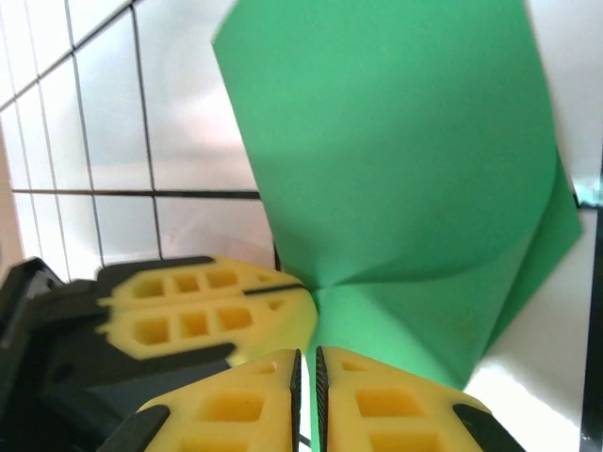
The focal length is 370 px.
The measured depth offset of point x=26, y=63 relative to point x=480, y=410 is 11.2 inches.
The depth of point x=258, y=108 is 5.5 inches.
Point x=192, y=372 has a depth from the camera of 3.8 inches.
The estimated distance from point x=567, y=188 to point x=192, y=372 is 3.9 inches.
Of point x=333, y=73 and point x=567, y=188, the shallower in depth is point x=567, y=188.
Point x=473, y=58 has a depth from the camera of 3.4 inches.
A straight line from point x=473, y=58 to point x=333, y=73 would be 1.7 inches long.
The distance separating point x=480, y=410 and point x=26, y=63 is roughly 17.5 inches.
